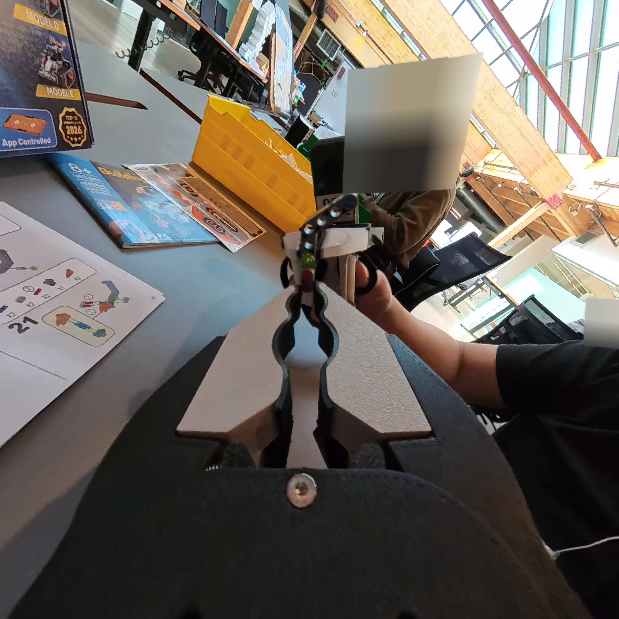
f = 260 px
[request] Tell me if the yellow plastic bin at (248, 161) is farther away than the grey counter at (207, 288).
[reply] Yes.
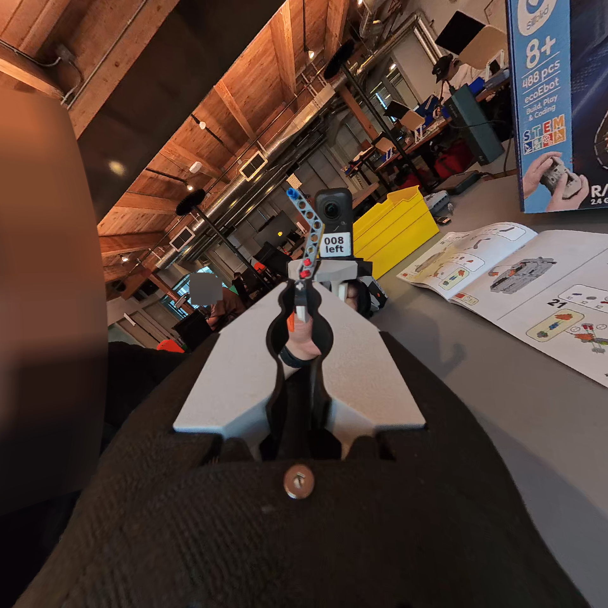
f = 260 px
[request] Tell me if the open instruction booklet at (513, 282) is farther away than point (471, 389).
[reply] Yes.
